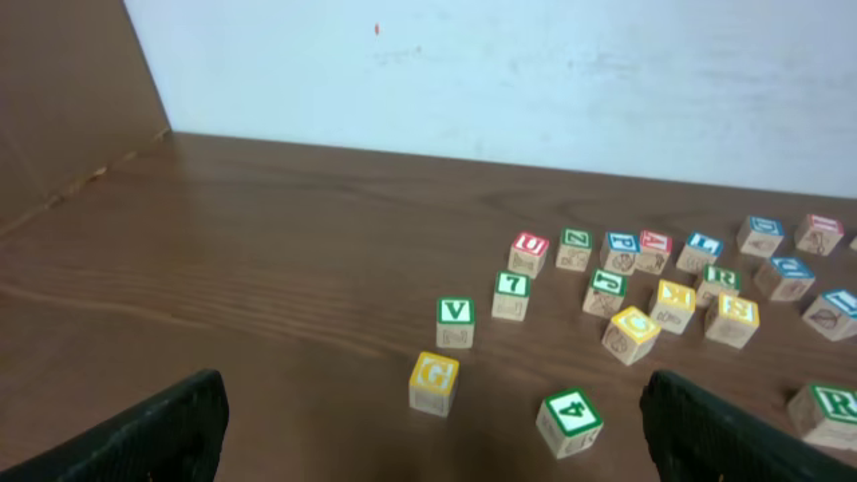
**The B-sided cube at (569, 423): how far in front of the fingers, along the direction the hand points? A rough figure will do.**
Approximately 5 in.

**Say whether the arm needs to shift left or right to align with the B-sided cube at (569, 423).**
The answer is right.

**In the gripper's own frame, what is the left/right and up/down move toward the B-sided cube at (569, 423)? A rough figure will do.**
Move the gripper 4 in to the right and 6 in down.

